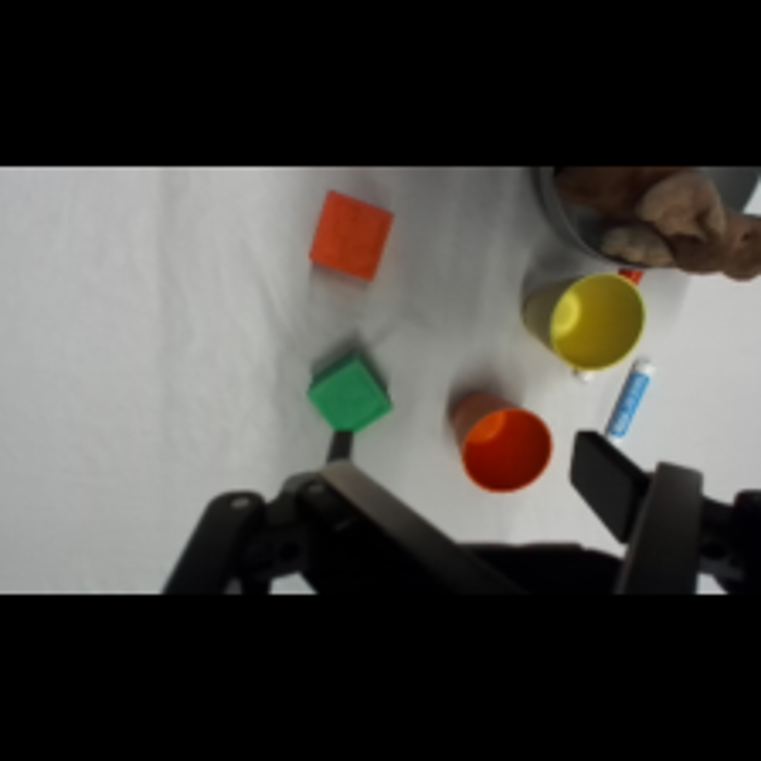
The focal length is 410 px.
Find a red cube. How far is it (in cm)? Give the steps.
Pixel: (351, 236)
Endpoints: (338, 271), (361, 203)
Span in the image = √((361 - 338)² + (271 - 203)²) = 72 px
Real span ≈ 5.6 cm
Depth = focal length · real span / span in the image = 410 · 5.6 / 72 = 31.9 cm
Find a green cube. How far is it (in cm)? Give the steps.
Pixel: (348, 392)
Endpoints: (319, 413), (378, 374)
Span in the image = √((378 - 319)² + (413 - 374)²) = 71 px
Real span ≈ 6.4 cm
Depth = focal length · real span / span in the image = 410 · 6.4 / 71 = 37.0 cm
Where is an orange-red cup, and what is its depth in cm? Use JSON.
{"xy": [504, 446], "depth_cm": 41.9}
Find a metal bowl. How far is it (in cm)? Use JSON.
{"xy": [558, 219], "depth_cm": 34.6}
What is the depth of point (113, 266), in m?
0.37
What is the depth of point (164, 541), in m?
0.44
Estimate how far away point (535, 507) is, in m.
0.47
